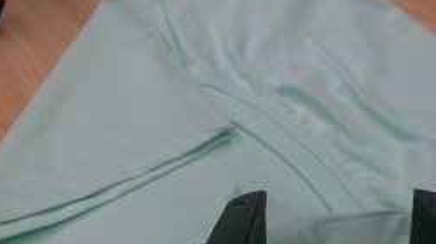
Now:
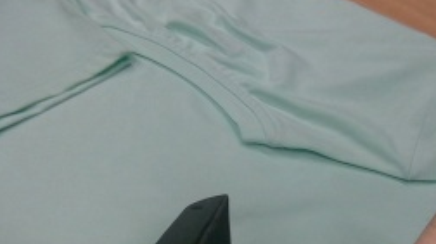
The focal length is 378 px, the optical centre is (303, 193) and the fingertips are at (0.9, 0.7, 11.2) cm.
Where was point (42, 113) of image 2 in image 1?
[115, 200]
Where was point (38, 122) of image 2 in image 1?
[109, 211]
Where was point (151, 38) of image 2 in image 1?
[258, 107]
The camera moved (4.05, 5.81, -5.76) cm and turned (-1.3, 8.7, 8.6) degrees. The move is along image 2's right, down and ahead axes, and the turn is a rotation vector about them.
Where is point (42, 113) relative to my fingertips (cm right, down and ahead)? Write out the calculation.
In image 1: (115, 200)
Lens distortion: small
Corrected for the turn = (115, 200) rotated by (1.3, -8.7, -8.6) degrees = (40, 227)
Disparity in y = 227 - 113 = 114 px
Pixels from centre = 227 - 193 = 34 px
Depth = (focal length · move down - pixels from centre · move ahead) / disparity = (378 · 5.81 - 34 · (-5.76)) / 114 = (2196.18 - (-195.84)) / 114 = 2392.02 / 114 = 21.0 cm
Right of the camera ≈ -14.7 cm
Down from the camera ≈ -4.5 cm
From the fingertips = (right, down, depth) - fingertips = (-14.7, -4.5, 21.0) - (0.9, 0.7, 11.2) = (-15.6, -5.2, 9.8) cm
Is that point where the fingertips would close? no
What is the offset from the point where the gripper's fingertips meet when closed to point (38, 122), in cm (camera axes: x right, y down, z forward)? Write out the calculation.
In image 1: (109, 211)
Lens distortion: small
Corrected for the turn = (109, 211) rotated by (1.3, -8.7, -8.6) degrees = (35, 240)
Disparity in y = 240 - 122 = 118 px
Pixels from centre = 240 - 193 = 47 px
Depth = (focal length · move down - pixels from centre · move ahead) / disparity = (378 · 5.81 - 47 · (-5.76)) / 118 = (2196.18 - (-270.72)) / 118 = 2466.9 / 118 = 20.9 cm
Right of the camera ≈ -14.8 cm
Down from the camera ≈ -4.0 cm
From the fingertips = (right, down, depth) - fingertips = (-14.8, -4.0, 20.9) - (0.9, 0.7, 11.2) = (-15.7, -4.7, 9.7) cm
Is that point where the fingertips would close? no
